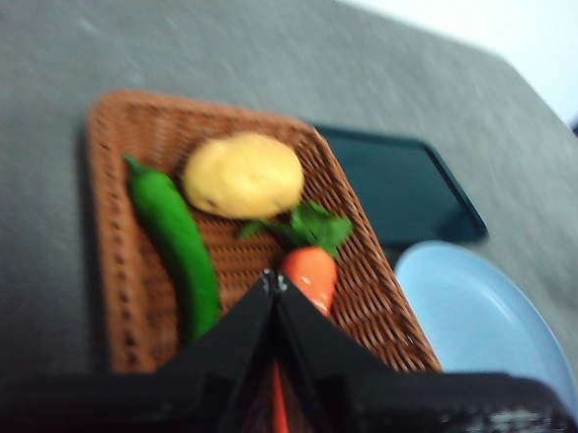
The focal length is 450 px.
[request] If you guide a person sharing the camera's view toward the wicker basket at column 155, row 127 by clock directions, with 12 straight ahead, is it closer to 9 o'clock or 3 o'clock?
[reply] 9 o'clock
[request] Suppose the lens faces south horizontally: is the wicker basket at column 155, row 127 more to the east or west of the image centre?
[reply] east
